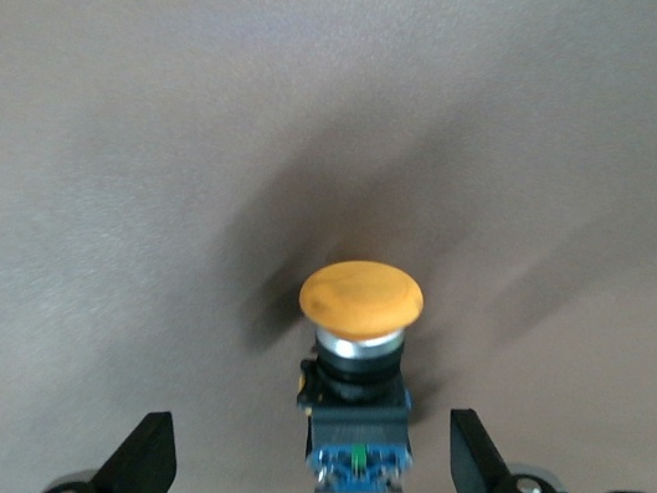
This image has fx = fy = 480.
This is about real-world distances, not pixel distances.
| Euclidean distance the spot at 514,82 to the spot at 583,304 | 3 inches. |
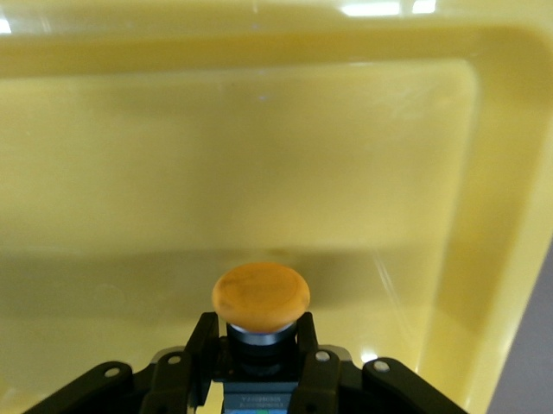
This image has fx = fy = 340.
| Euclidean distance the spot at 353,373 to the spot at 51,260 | 6 inches. |
